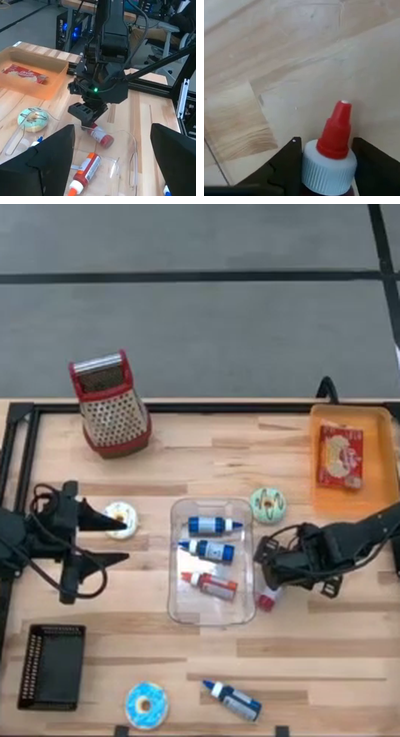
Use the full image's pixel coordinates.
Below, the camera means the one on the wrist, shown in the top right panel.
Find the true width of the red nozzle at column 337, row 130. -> approximately 1.3 centimetres
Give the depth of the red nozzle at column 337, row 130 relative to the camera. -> approximately 9.1 centimetres
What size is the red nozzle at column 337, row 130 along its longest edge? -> approximately 2.8 centimetres
